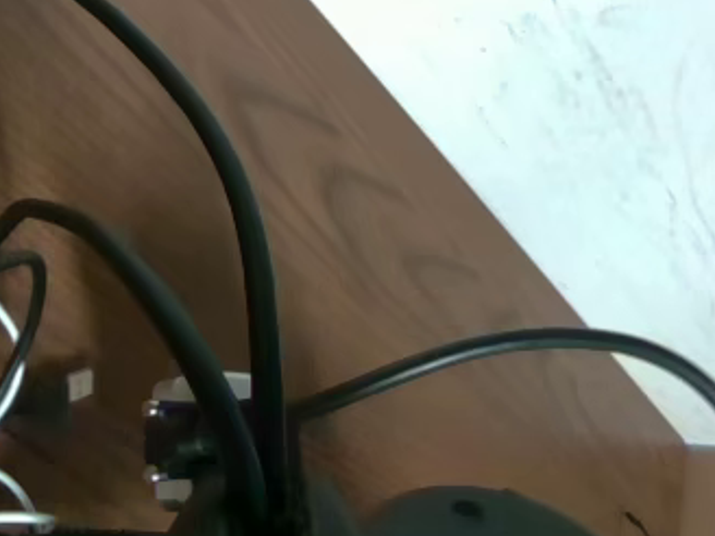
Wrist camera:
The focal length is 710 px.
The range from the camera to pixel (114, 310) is 0.33 m.
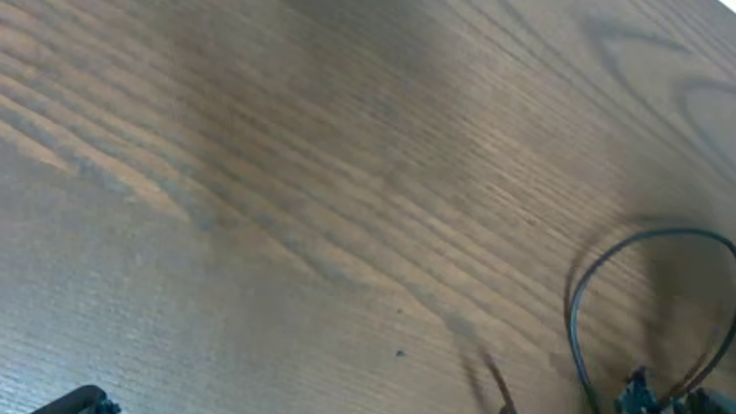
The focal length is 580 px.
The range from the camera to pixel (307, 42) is 0.35 m.
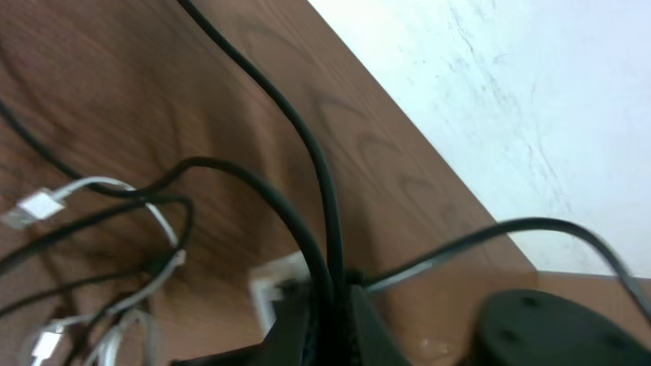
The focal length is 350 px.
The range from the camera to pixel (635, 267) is 0.78 m.
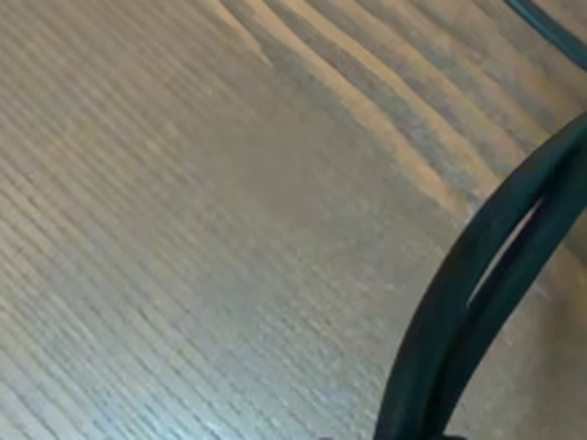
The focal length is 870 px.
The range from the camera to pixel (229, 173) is 0.26 m.
